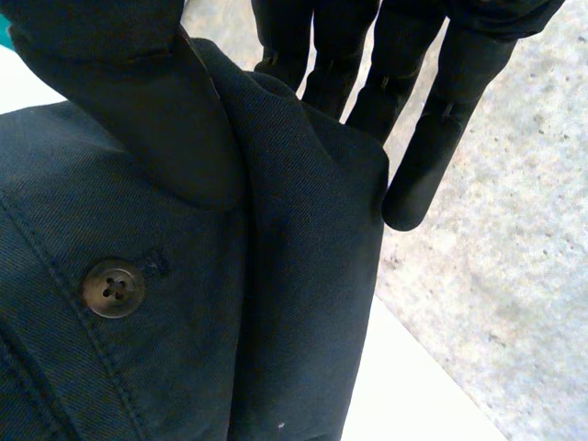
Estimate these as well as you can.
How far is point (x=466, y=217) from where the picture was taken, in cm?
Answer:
Roughly 60.2 centimeters from the viewpoint.
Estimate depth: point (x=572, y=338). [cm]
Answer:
It's roughly 54.5 centimeters from the lens.
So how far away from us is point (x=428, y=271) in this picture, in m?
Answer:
0.646 meters.
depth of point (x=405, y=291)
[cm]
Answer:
Roughly 67.0 centimeters.
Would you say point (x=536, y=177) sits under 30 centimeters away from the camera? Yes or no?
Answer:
No
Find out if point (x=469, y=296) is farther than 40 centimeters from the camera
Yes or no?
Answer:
Yes
